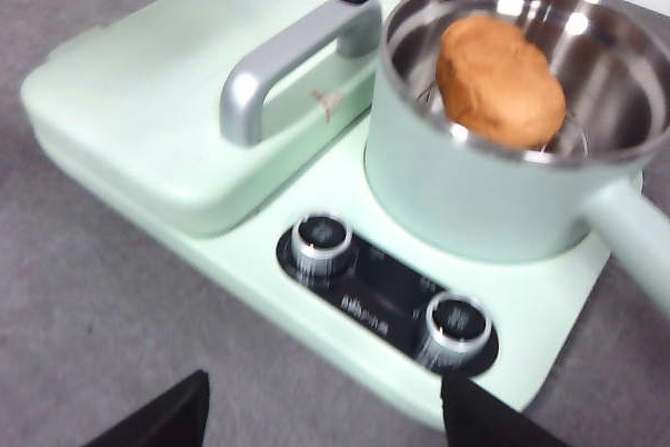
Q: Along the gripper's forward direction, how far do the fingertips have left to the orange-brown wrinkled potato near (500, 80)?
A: I'd say 17.9 cm.
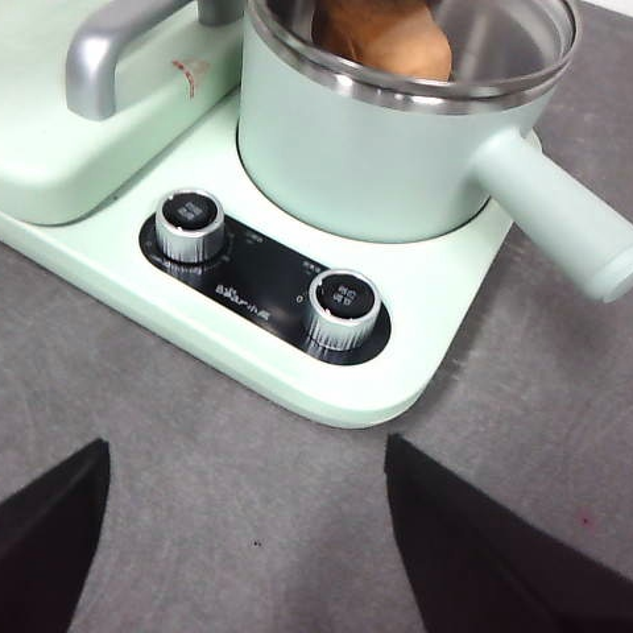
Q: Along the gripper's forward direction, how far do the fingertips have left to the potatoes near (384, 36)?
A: I'd say 21.1 cm.
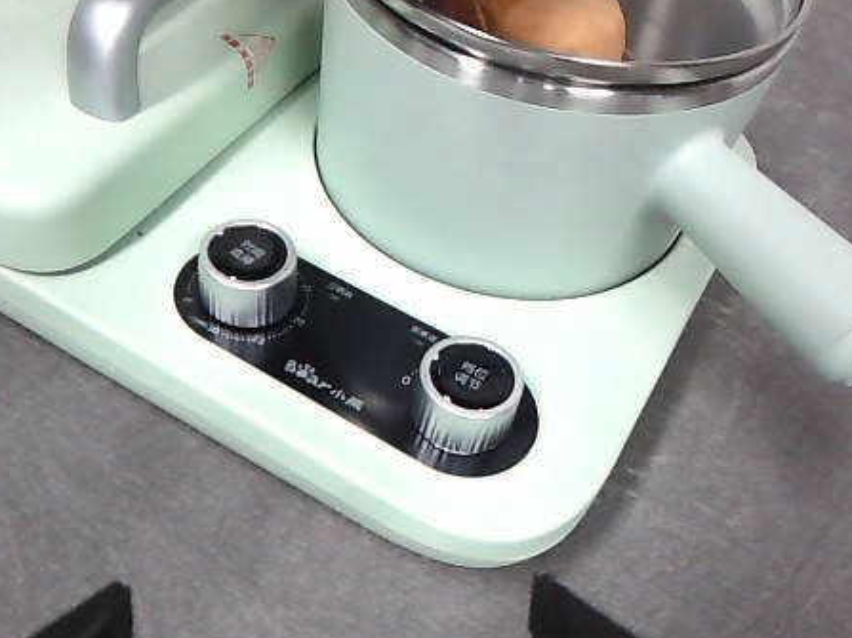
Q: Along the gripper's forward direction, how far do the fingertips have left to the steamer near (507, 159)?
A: I'd say 16.9 cm.
